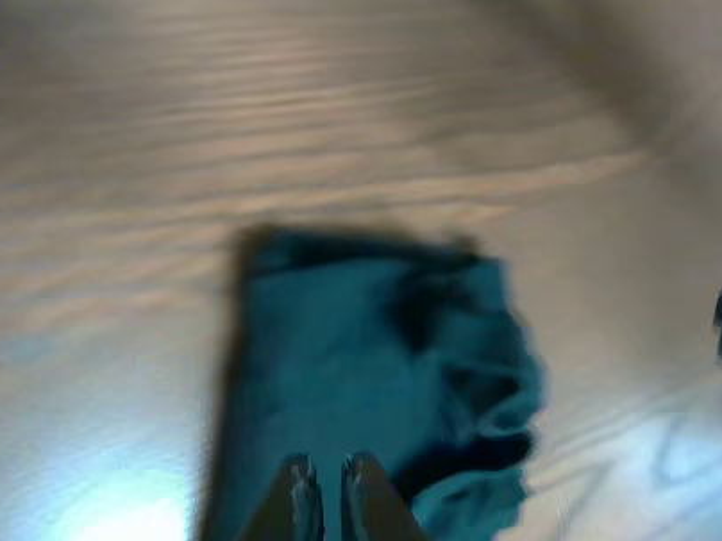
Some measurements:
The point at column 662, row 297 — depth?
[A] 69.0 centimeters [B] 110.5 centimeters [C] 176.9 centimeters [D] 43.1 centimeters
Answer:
[D] 43.1 centimeters
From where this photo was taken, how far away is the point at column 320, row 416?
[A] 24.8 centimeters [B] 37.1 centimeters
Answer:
[A] 24.8 centimeters
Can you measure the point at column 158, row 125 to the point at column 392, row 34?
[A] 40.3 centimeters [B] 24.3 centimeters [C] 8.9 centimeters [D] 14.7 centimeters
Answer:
[D] 14.7 centimeters
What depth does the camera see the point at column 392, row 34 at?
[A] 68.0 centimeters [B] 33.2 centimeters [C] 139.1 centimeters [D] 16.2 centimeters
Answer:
[B] 33.2 centimeters
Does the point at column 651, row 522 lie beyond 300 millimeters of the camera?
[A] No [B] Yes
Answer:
[B] Yes
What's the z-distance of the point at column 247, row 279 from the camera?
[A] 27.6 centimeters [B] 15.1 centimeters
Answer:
[A] 27.6 centimeters
